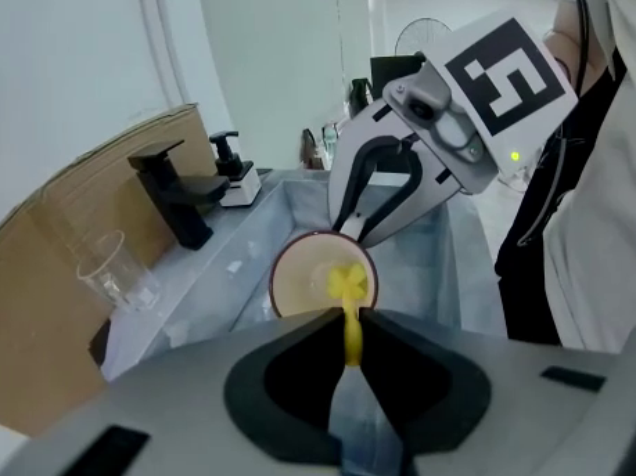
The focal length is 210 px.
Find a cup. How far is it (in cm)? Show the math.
Pixel: (301, 270)
Edge pixels: (272, 272), (372, 262)
Apparent span = √((372 − 272)² + (272 − 262)²) = 100 px
Real span ≈ 7.2 cm
Depth = focal length × real span / apparent span = 210 × 7.2 / 100 = 15.1 cm
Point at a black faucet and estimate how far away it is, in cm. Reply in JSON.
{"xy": [173, 197], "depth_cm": 23.0}
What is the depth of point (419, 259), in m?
0.399
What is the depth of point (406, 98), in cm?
12.1
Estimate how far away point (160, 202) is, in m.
0.246
